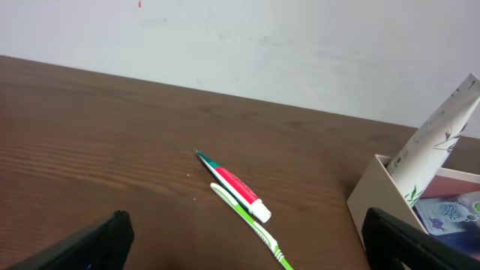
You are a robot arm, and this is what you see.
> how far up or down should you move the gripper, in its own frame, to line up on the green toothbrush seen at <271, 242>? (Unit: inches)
6.1 inches down
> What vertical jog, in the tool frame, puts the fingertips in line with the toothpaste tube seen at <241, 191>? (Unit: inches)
5.2 inches down
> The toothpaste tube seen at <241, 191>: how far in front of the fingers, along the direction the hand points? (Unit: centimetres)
18.1 centimetres
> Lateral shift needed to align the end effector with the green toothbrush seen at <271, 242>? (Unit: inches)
1.3 inches right
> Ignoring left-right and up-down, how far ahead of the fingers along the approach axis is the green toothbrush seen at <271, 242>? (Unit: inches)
4.8 inches
